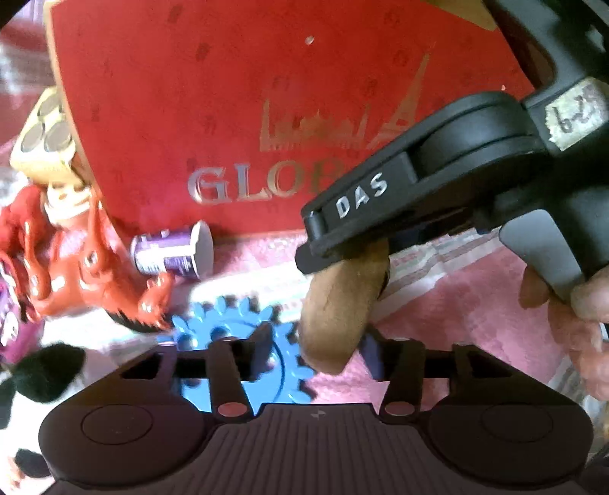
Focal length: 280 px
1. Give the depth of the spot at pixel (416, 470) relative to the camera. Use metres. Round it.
0.04 m.
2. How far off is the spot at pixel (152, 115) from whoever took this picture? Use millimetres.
146 mm.
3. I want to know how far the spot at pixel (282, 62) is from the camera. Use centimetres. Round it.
14 cm.
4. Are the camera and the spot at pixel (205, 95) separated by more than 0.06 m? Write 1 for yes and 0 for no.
1
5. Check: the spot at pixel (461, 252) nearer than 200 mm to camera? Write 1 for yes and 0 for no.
0
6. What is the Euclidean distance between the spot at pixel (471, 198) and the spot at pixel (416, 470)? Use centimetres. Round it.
8 cm.
